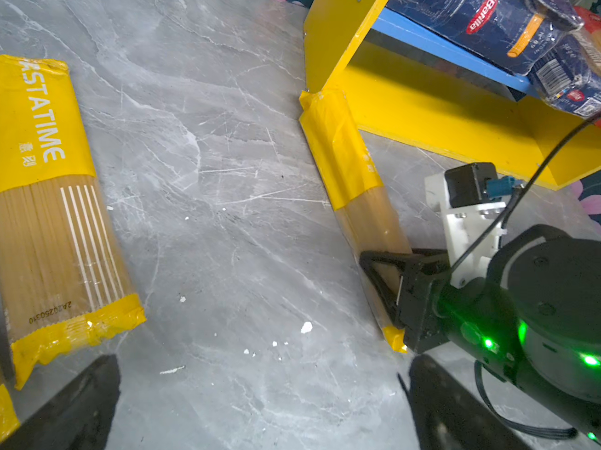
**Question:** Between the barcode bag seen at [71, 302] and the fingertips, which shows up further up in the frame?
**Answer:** the barcode bag seen at [71, 302]

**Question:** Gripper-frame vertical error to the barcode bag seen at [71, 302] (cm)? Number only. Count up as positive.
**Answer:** -7.1

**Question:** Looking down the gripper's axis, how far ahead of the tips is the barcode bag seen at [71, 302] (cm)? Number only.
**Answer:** 10.3

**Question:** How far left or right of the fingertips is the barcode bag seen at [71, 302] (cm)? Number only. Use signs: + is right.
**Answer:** -13.5

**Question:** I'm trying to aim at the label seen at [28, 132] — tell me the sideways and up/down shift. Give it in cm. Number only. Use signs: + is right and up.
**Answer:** [-19.9, 1.7]

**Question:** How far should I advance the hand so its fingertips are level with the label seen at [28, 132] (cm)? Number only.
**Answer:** 19.8

